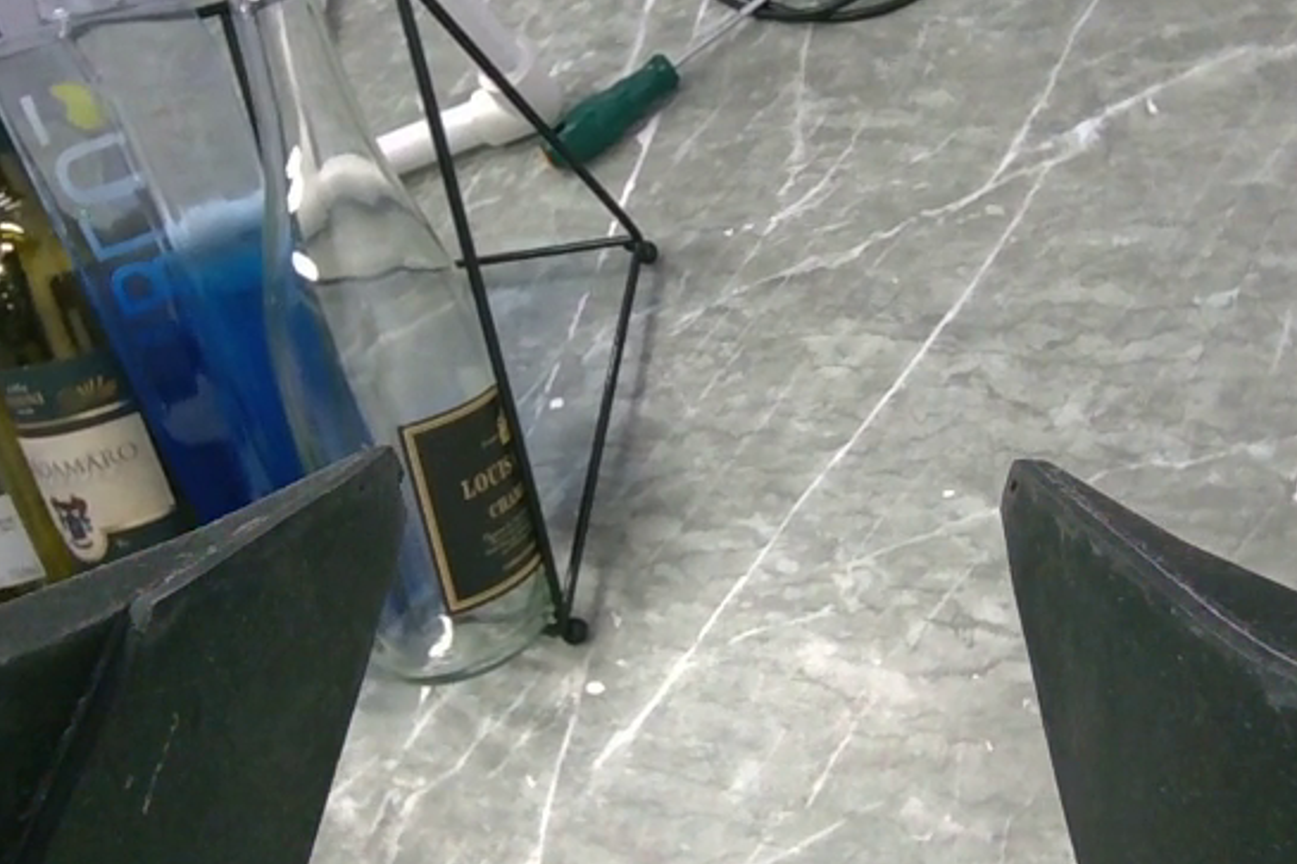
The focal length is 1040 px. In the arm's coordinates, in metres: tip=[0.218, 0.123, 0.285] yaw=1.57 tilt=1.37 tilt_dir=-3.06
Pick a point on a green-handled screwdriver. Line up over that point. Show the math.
Green-handled screwdriver: pixel (610, 113)
Where the gripper would land: (1011, 730)
Error right in the image ≈ -0.174 m
Error up in the image ≈ 0.326 m
Image right, in the arm's axes = (cos(yaw), sin(yaw)) = (cos(1.57), sin(1.57)) = (0.001, 1.000)
Image up, in the arm's axes = (-sin(yaw), cos(yaw)) = (-1.000, 0.001)
Move = error right × image right + error up × image up = -0.174 × (0.001, 1.000) + 0.326 × (-1.000, 0.001) = (-0.326, -0.174) m
Goal = tip + move = (0.218, 0.123) + (-0.326, -0.174) = (-0.108, -0.051) m
Length of the move = √((-0.326)² + (-0.174)²) = 0.370 m
Already lined up (within 0.02 m)? 0.370 ≥ 0.02, so no
